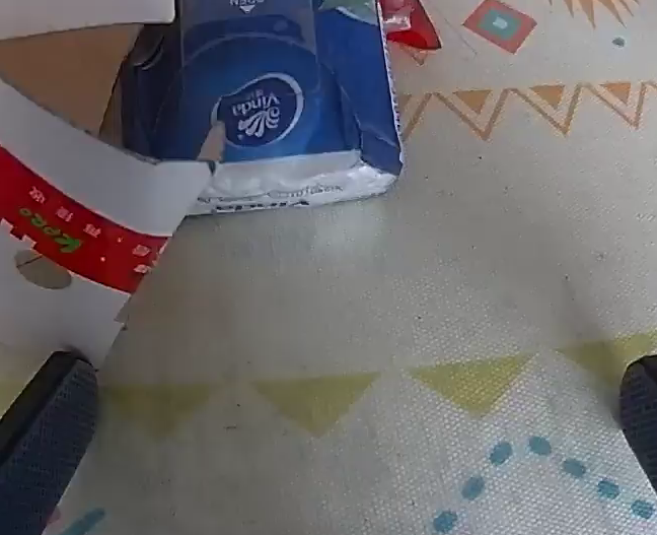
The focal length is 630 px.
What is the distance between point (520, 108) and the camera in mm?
152

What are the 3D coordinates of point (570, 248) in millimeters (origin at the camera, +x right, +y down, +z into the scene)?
(54, -3, 132)

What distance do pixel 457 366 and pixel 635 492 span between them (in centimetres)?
4.5

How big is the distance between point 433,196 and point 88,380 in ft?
0.277

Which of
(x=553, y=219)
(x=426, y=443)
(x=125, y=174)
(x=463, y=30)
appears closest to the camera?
(x=125, y=174)

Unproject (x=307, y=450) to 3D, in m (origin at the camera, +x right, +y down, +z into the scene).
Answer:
(-0.004, 0.035, 0.115)

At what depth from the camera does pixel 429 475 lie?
111mm

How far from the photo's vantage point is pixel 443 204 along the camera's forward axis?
139 mm

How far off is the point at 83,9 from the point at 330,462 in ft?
0.291

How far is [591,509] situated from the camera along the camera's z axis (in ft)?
0.346

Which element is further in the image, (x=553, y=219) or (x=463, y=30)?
(x=463, y=30)

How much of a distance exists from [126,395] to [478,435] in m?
0.070

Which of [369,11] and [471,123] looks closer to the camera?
[369,11]

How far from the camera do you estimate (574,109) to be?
0.496 feet

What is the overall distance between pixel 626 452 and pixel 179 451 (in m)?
0.087

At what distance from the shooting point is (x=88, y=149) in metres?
0.070

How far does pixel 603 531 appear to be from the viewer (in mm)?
103

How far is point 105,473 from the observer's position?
0.113 m

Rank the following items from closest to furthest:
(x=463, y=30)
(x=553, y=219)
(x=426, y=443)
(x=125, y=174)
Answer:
(x=125, y=174), (x=426, y=443), (x=553, y=219), (x=463, y=30)

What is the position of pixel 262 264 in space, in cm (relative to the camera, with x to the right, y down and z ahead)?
(-1.4, -0.1, 13.4)

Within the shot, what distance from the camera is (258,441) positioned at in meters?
0.116

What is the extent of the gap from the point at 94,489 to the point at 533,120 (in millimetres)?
133
